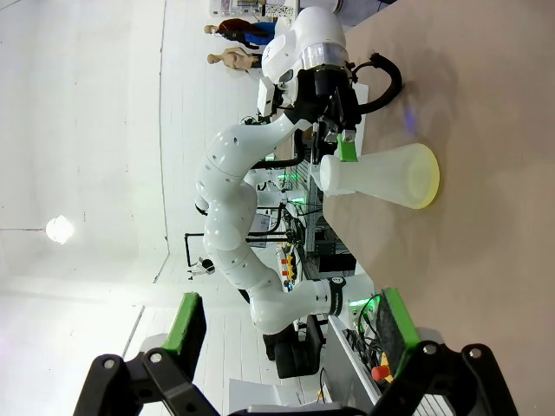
Please verify whether the lens is less than 0.87 ft from the spot at column 426, row 12. Yes or no?

No

What margin of depth does the spot at column 212, row 129 have over the spot at column 298, row 211, in feet? Tell me briefly.

By about 7.2 ft.

Quick check: how far is the spot at column 180, row 391 from the spot at column 298, row 211, in feet? Tell me briefly.

Estimated: 6.7 ft.

Any idea how far the spot at column 212, row 129 is from the spot at column 510, row 31, in feet? Tell me briefly.

Roughly 14.3 ft.

Tell me how far it is between the spot at column 426, row 12 and the spot at column 93, row 20. Give it in feet. Tell me briefly.

Close to 15.3 ft.

What's the distance from my viewpoint to the spot at column 93, row 20, in feet? Tell me briefly.

Roughly 10.6 ft.

